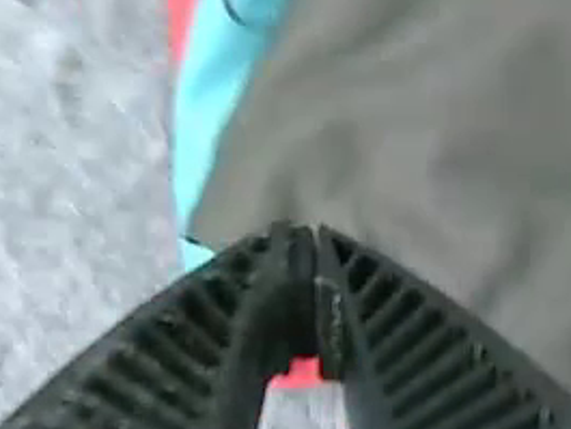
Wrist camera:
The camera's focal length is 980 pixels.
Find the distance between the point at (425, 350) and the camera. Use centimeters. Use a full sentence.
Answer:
From the viewpoint of this photo, the point at (425, 350) is 10.7 centimeters away.
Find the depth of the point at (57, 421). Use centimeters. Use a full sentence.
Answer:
Relative to the camera, the point at (57, 421) sits at a depth of 9.9 centimeters.
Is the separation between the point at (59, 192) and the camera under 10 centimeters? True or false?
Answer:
False
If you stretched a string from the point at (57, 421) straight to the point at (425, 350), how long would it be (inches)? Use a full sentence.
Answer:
From the point at (57, 421) to the point at (425, 350) it is 1.5 inches.
